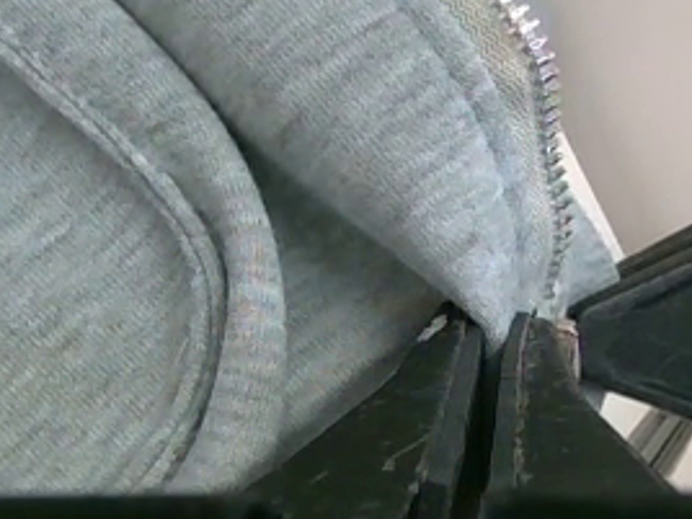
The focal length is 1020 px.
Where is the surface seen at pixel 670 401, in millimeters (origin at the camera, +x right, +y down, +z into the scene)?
(62, 27, 187)

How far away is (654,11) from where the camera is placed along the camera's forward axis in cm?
75.8

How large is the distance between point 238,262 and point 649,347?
0.260 ft

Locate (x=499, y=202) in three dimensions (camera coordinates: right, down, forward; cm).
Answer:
(2.2, -0.8, 14.1)

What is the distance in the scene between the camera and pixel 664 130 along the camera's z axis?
0.77 m

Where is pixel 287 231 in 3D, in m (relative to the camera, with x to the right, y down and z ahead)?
(-0.008, -0.004, 0.161)

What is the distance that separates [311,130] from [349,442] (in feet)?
0.21

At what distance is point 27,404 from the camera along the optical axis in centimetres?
15.7

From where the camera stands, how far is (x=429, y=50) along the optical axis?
0.482 ft

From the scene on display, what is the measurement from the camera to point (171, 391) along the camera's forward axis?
0.15 metres

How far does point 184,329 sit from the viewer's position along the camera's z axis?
155 millimetres

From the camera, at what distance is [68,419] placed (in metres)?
0.16

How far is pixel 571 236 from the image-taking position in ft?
0.54

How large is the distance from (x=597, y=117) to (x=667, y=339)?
2.113 feet

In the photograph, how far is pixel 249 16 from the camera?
150mm
